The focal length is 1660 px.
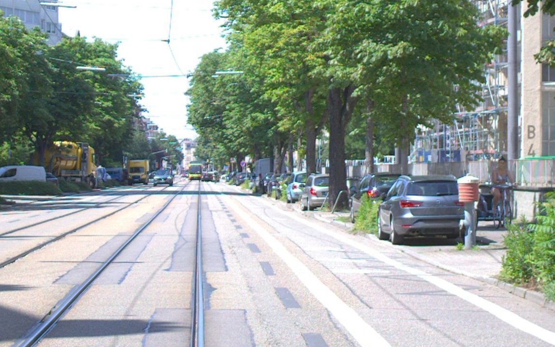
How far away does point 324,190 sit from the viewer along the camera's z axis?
64135mm

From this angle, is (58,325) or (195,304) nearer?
(58,325)

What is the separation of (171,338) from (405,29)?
25.7 meters

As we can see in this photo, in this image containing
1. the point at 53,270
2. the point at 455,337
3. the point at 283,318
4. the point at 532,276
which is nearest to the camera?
the point at 455,337

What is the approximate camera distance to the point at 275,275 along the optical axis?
2293cm

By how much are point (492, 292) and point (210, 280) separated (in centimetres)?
387

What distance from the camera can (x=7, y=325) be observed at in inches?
607

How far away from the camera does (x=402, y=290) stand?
20.5 meters

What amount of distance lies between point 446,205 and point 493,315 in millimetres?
16148

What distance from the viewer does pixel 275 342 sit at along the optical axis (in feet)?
47.7

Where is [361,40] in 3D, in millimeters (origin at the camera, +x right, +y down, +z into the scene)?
(2041, -3213, 40391)

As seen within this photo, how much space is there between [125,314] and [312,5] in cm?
3295

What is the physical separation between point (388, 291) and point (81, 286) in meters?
3.78

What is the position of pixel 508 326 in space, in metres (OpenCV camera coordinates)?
(2.32, 1.53, 16.68)

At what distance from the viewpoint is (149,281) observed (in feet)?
69.9

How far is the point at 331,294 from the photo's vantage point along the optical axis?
19697 millimetres

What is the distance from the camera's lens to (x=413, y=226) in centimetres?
3387

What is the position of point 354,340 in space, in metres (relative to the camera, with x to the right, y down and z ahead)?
(0.68, 1.47, 14.74)

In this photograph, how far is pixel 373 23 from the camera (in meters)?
40.1

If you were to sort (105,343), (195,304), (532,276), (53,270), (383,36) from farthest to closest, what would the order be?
(383,36), (53,270), (532,276), (195,304), (105,343)

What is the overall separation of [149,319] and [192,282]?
4.81 m

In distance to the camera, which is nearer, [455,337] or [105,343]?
[105,343]

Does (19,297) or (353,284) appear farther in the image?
(353,284)
